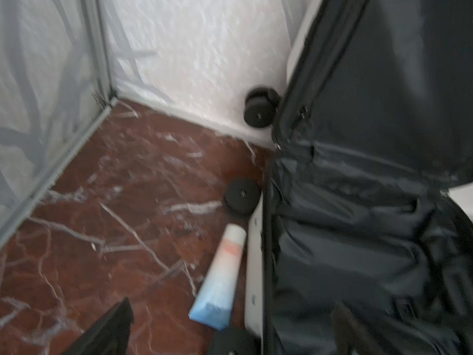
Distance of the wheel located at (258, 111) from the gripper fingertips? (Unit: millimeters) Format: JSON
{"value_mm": 345}
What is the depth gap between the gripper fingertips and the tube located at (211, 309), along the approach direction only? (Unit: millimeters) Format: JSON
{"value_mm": 141}
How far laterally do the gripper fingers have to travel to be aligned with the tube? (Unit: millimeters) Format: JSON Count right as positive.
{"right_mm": -25}
